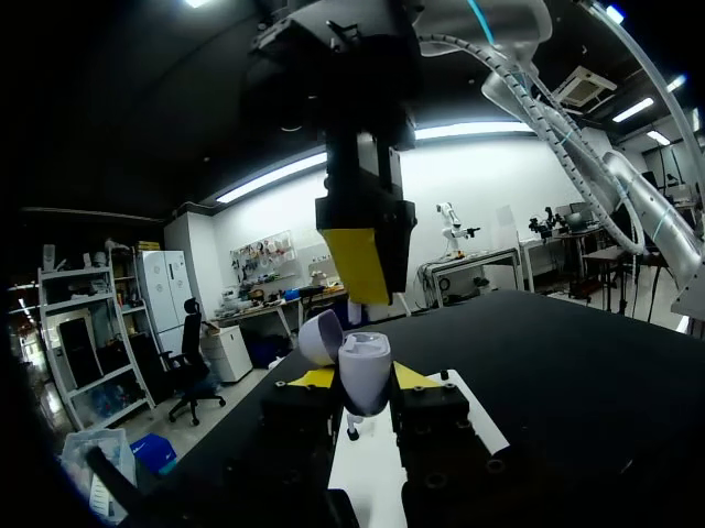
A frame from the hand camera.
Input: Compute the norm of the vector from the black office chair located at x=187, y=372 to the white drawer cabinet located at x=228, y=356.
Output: Roughly 63.0 cm
